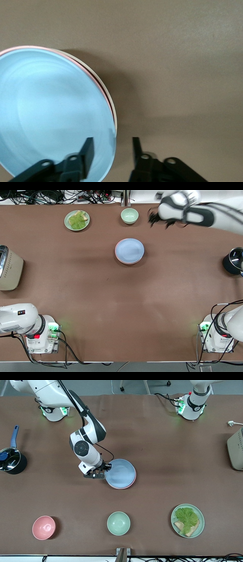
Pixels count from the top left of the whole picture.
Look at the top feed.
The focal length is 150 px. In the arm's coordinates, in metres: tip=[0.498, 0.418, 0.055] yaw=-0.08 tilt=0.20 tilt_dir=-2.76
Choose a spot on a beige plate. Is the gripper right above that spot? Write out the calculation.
Beige plate: pixel (98, 77)
Where the gripper would land: (114, 139)
Offset right in the picture: about -0.020 m
Offset up in the picture: about 0.074 m
Picture right, in the arm's axes = (cos(yaw), sin(yaw)) = (cos(-0.08), sin(-0.08)) = (0.997, -0.080)
Picture up, in the arm's axes = (-sin(yaw), cos(yaw)) = (0.080, 0.997)
Move = offset right * picture right + offset up * picture up = -0.020 * (0.997, -0.080) + 0.074 * (0.080, 0.997) = (-0.014, 0.075) m
Goal = tip + move = (0.498, 0.418) + (-0.014, 0.075) = (0.484, 0.493) m
Length of the move = sqrt((-0.014)^2 + 0.075^2) = 0.076 m
Lined up (within 0.02 m)? 0.076 >= 0.02, so no
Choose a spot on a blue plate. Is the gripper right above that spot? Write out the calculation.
Blue plate: pixel (49, 114)
Where the gripper would land: (114, 139)
Offset right in the picture: about -0.101 m
Offset up in the picture: about 0.019 m
Picture right, in the arm's axes = (cos(yaw), sin(yaw)) = (cos(-0.08), sin(-0.08)) = (0.997, -0.080)
Picture up, in the arm's axes = (-sin(yaw), cos(yaw)) = (0.080, 0.997)
Move = offset right * picture right + offset up * picture up = -0.101 * (0.997, -0.080) + 0.019 * (0.080, 0.997) = (-0.099, 0.027) m
Goal = tip + move = (0.498, 0.418) + (-0.099, 0.027) = (0.399, 0.445) m
Length of the move = sqrt((-0.099)^2 + 0.027^2) = 0.103 m
Lined up (within 0.02 m)? 0.103 >= 0.02, so no
